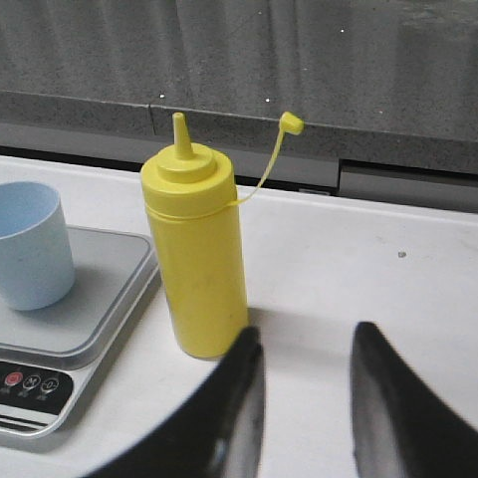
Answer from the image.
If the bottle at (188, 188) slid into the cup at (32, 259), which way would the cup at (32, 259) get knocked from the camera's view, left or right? Left
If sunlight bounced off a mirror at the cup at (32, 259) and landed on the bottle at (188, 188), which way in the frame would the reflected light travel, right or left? Right
